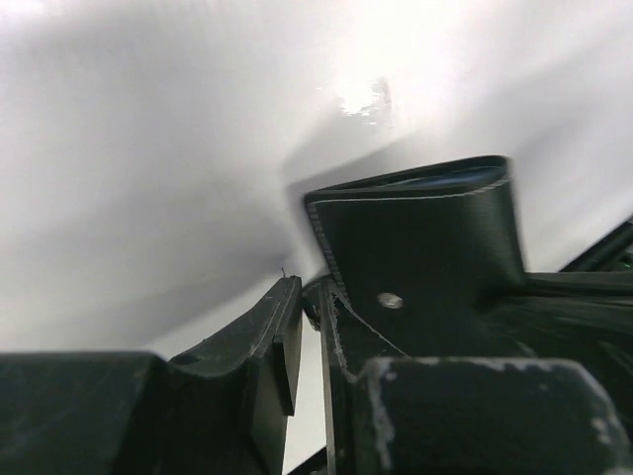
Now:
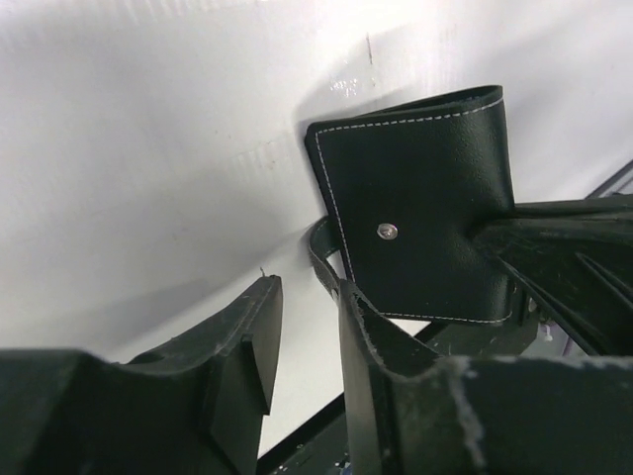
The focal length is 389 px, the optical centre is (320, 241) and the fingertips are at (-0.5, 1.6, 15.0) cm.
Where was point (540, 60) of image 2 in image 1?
[569, 85]
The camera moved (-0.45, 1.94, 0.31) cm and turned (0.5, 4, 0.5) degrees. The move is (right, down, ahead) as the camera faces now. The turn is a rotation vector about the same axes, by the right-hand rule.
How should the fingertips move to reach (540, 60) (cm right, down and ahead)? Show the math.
Same point in image 1: (569, 85)
Lens distortion: small
With the camera's turn undone = (569, 85) rotated by (-0.5, -4, -0.5) degrees = (530, 93)
Parallax in y = 93 - 60 = 33 px
Pixels from centre = 93 - 241 = -148 px
Depth = (focal length · move down - pixels from centre · move ahead) / parallax = (389 · 1.94 - (-148) · 0.31) / 33 = (754.66 - (-45.88)) / 33 = 800.54 / 33 = 24.3 cm
Right of the camera ≈ 14.0 cm
Down from the camera ≈ -11.5 cm
From the fingertips = (right, down, depth) - fingertips = (14.0, -11.5, 24.3) - (-0.5, 1.6, 15.0) = (14.5, -13.1, 9.3) cm
Is that point where the fingertips would close? no
